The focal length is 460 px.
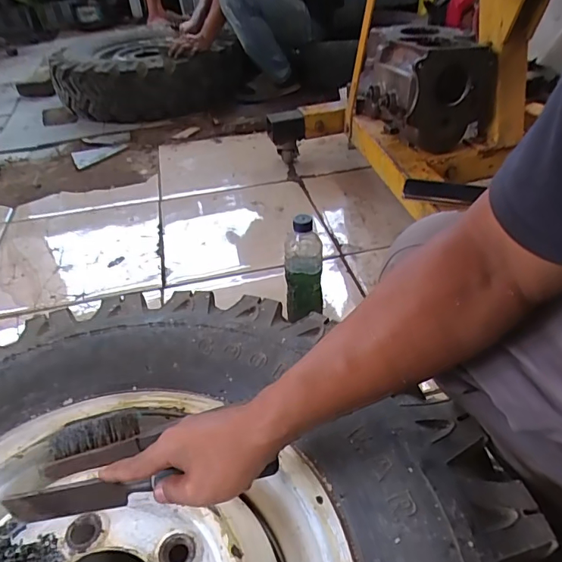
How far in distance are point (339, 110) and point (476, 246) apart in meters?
1.118

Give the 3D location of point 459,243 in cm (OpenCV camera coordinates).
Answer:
(12.6, -2.7, 32.9)

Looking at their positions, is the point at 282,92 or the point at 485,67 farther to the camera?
the point at 282,92

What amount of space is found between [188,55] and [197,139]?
337 millimetres

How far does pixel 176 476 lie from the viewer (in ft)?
1.267

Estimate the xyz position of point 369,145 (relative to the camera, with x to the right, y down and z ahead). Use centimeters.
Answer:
(21.8, -33.4, 114.7)

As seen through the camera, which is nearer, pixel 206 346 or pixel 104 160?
pixel 206 346

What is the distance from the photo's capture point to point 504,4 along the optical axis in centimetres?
96.1

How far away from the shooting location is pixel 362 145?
1.163 m

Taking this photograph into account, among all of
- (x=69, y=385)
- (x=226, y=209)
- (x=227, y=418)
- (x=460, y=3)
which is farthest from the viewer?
(x=460, y=3)

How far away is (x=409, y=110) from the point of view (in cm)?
97.9

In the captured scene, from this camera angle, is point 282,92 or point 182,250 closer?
point 182,250

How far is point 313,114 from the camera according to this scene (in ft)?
4.284

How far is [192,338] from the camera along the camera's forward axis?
56.7 cm

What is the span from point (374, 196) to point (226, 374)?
83.7 centimetres

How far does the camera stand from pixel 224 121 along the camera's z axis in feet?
5.531

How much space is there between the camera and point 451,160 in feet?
3.406

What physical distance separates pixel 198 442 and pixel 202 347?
0.205m

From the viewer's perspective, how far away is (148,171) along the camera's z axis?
1453 mm

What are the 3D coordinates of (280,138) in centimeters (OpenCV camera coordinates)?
(-0.1, -41.5, 135.1)

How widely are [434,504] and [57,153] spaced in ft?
5.335

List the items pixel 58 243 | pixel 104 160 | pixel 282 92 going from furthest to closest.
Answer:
pixel 282 92
pixel 104 160
pixel 58 243

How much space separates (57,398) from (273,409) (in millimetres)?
313
